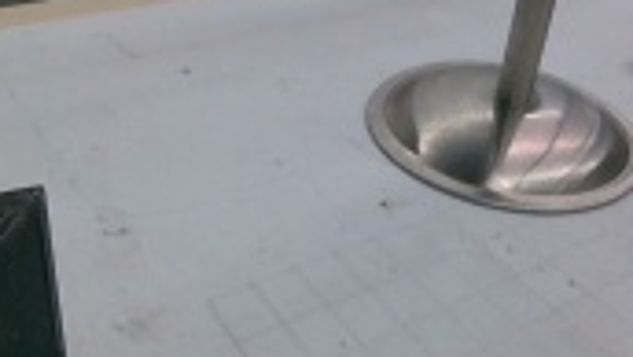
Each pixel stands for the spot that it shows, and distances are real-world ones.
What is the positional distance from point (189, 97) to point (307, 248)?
136mm

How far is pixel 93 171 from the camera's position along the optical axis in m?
0.374

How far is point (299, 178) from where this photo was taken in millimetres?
379

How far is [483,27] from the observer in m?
0.538

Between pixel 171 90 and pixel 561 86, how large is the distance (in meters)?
0.224

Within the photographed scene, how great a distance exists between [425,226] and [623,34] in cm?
27.9

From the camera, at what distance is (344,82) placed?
45.9 centimetres

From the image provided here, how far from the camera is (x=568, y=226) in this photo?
363mm

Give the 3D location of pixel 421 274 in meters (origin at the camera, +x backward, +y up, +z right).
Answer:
(-0.330, -0.040, 0.044)

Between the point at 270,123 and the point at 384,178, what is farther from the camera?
the point at 270,123

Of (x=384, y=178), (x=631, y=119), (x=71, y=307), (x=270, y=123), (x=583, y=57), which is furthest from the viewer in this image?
(x=583, y=57)

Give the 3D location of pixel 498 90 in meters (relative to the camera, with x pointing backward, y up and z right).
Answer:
(-0.419, 0.047, 0.096)

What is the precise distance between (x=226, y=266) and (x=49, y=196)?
90mm

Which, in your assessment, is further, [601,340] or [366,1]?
[366,1]

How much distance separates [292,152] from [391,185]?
0.053 meters

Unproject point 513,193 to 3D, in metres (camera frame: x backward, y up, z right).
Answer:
(-0.375, -0.007, 0.094)

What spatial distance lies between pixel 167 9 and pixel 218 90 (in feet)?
0.363

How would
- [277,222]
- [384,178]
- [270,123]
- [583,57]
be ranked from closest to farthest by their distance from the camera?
[277,222], [384,178], [270,123], [583,57]

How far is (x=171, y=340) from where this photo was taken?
0.292 m

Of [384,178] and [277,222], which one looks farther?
[384,178]

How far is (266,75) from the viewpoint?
1.511ft

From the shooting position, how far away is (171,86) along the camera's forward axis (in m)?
0.442

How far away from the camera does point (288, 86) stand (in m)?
0.452
